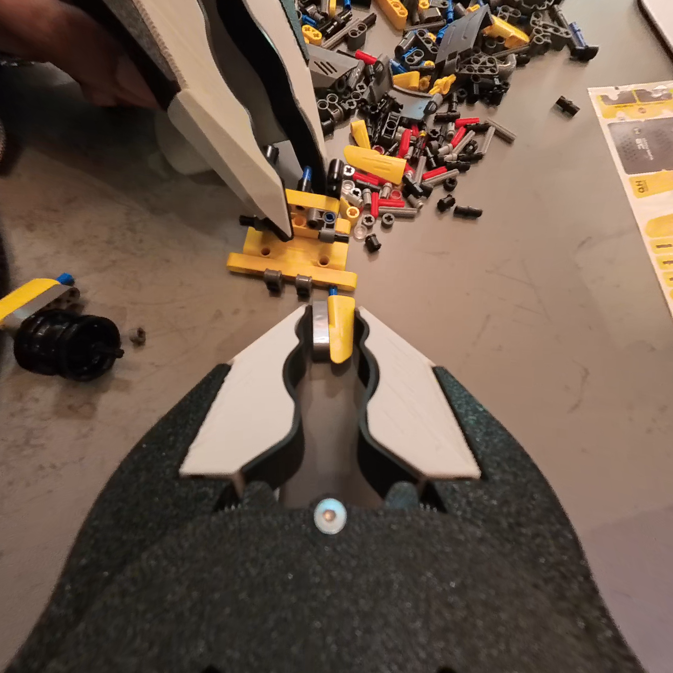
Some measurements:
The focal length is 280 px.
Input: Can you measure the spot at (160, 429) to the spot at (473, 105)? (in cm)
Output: 26.2 cm
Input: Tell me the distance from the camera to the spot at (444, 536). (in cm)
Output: 4.9 cm
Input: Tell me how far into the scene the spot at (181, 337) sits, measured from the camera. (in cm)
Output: 14.8 cm
